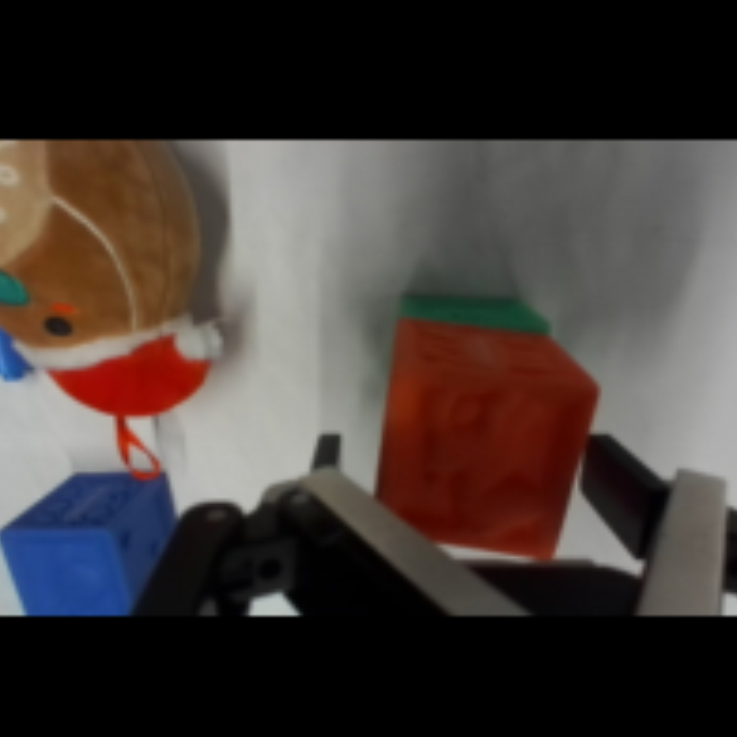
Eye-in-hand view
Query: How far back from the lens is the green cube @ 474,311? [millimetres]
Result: around 181 mm
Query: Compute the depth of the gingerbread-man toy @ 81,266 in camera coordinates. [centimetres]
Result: around 14.7 cm
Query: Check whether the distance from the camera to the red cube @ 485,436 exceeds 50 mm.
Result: yes
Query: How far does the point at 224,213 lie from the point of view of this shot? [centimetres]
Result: around 20.4 cm
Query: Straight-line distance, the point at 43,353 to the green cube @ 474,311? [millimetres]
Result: around 162 mm
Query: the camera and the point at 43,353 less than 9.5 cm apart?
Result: no
